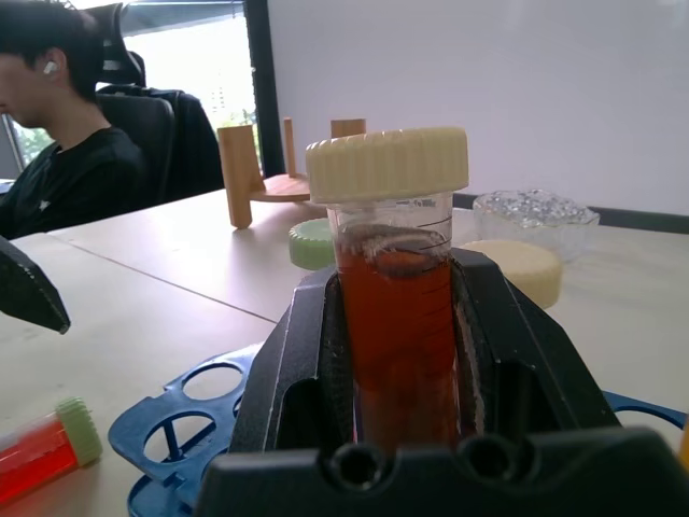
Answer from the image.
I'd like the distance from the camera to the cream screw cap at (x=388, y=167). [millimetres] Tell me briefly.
Roughly 72 mm from the viewpoint.
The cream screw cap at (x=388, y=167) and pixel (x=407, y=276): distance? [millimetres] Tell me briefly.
Looks like 20 mm.
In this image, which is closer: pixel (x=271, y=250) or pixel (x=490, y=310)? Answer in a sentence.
That's pixel (x=490, y=310).
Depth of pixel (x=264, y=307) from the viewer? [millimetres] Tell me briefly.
About 356 mm.
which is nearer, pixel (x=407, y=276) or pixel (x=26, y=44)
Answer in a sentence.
Pixel (x=407, y=276) sits closer.
